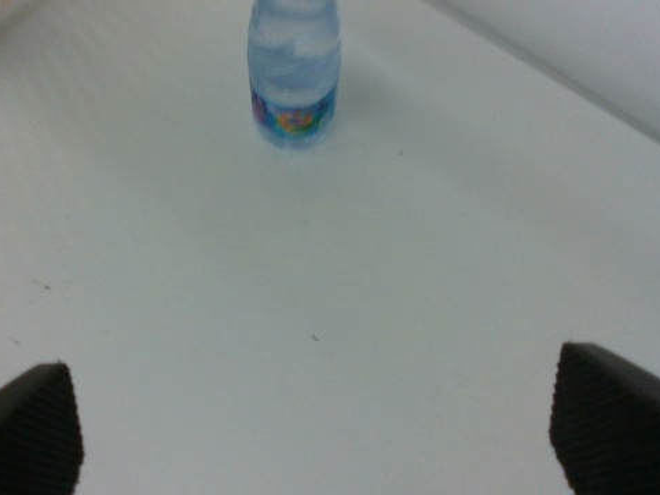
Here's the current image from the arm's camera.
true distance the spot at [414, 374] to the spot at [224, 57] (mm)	312
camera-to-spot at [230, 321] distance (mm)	435
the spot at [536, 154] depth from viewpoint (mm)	517
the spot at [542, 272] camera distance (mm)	472
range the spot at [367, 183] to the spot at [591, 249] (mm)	174
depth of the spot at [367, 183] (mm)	493
